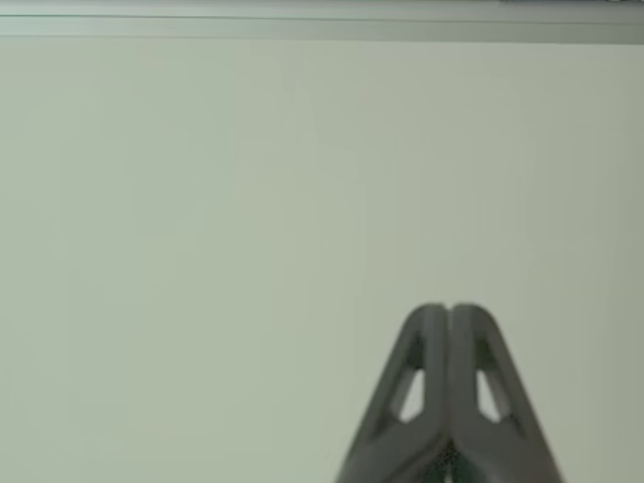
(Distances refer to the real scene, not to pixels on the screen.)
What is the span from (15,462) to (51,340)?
259 mm

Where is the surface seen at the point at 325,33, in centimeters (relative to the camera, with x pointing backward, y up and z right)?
(-69.3, 19.1, 0.5)

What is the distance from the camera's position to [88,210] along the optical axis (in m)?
0.85

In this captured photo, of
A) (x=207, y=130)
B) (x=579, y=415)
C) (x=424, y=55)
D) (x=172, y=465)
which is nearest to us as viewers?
(x=424, y=55)

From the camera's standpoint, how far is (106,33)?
2.408 ft

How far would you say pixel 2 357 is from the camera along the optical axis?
991mm

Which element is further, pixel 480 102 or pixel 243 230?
pixel 243 230

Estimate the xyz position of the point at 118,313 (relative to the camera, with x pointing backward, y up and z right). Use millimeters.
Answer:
(-923, -87, -239)

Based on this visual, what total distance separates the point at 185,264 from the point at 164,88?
0.21 m

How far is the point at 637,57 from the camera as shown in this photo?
0.64 metres

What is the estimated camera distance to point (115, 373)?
3.209 feet

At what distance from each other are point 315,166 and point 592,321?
362mm

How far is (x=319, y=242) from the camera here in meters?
0.82

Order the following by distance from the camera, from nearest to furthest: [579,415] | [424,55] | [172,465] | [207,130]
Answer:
1. [424,55]
2. [207,130]
3. [579,415]
4. [172,465]

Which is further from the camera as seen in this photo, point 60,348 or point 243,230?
point 60,348

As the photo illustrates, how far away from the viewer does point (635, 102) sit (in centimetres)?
66.1

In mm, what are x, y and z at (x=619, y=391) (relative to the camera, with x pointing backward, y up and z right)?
(-861, -187, 370)

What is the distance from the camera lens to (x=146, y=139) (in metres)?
0.79

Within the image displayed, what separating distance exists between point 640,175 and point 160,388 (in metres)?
0.65

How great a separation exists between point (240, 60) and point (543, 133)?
29.7 centimetres

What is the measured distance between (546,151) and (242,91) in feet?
0.99

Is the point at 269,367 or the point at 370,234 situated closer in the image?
the point at 370,234

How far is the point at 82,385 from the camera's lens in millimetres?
999
